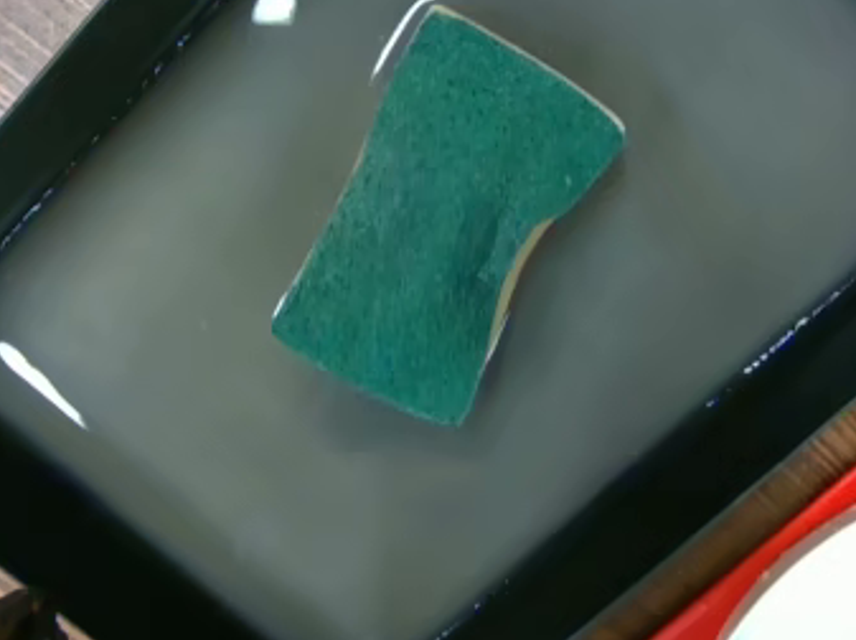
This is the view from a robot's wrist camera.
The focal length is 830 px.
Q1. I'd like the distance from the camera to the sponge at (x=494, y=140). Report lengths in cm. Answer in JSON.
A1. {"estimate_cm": 19.2}

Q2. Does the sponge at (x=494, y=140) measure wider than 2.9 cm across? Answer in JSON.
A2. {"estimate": true}

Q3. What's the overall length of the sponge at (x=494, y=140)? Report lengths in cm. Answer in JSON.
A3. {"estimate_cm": 8.8}

